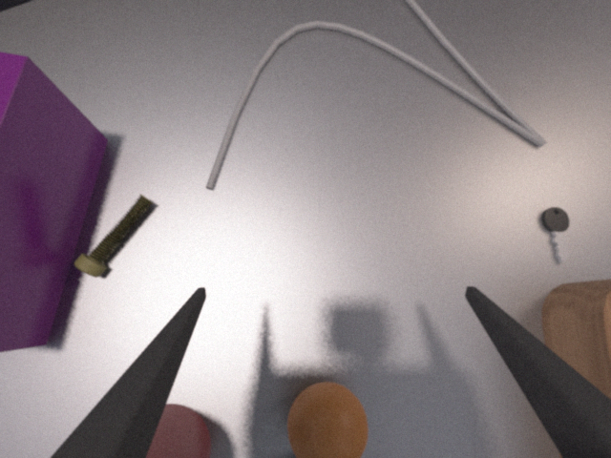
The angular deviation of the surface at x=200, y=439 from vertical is 0 degrees.
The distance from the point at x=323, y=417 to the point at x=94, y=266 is 6.0 in.
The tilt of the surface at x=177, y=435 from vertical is 0 degrees.
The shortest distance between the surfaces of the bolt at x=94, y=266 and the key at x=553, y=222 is 10.6 in.
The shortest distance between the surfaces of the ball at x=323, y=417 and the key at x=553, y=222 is 6.8 in.
